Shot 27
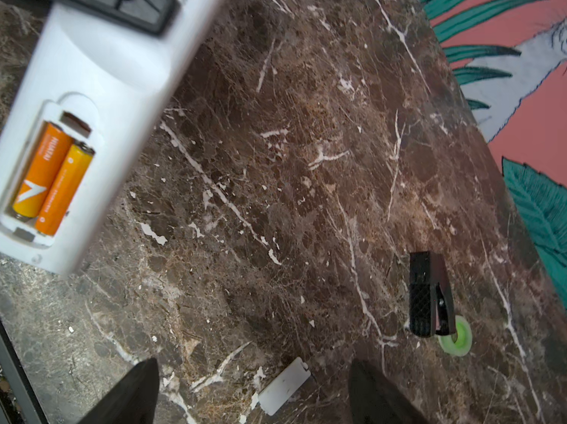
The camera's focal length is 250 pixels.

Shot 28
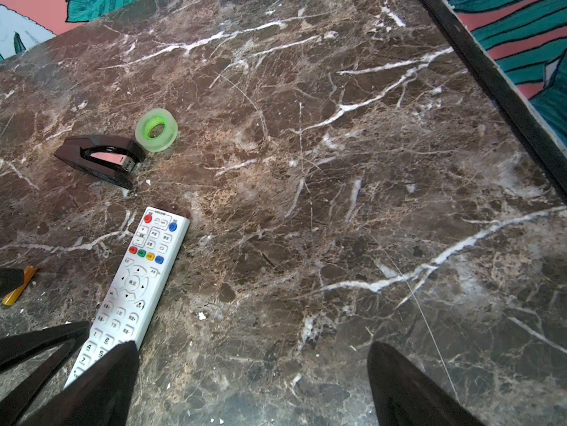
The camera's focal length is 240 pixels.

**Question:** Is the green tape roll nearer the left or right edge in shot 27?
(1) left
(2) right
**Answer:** 2

